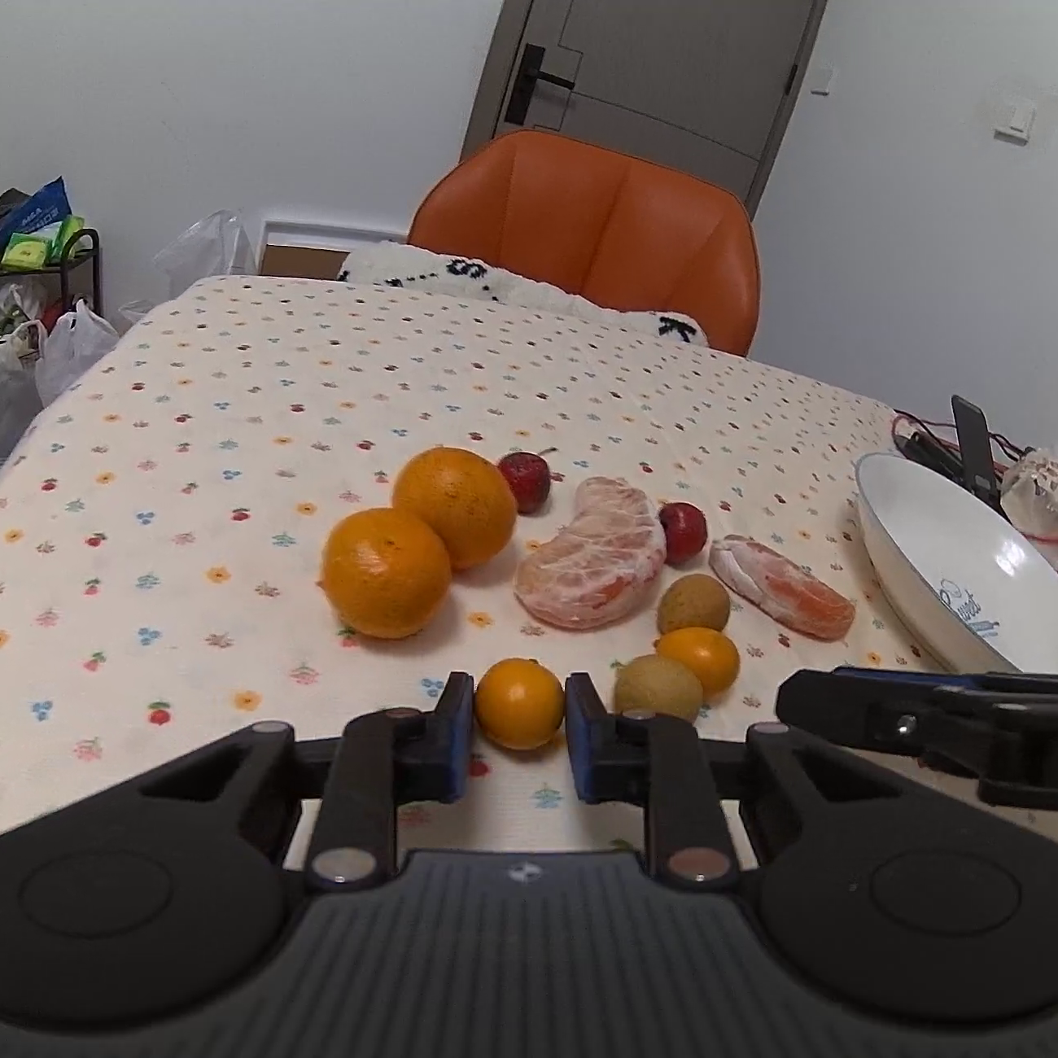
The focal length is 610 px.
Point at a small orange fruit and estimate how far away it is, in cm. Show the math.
Position in the image: (386, 570)
Endpoints: (380, 637), (391, 508)
Apparent size = sqrt((391 - 380)^2 + (637 - 508)^2) = 129 px
Physical size ≈ 3.8 cm
Depth = focal length * physical size / apparent size = 610 * 3.8 / 129 = 18.0 cm
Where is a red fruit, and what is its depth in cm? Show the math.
Position in the image: (684, 523)
Endpoints: (679, 502), (689, 559)
Apparent size = sqrt((689 - 679)^2 + (559 - 502)^2) = 58 px
Physical size ≈ 2.4 cm
Depth = focal length * physical size / apparent size = 610 * 2.4 / 58 = 25.2 cm
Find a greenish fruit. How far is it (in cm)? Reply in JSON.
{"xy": [657, 684], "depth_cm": 17.1}
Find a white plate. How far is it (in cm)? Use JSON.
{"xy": [960, 574], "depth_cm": 31.4}
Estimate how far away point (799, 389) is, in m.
0.524
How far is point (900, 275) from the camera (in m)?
1.061
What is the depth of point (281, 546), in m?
0.201
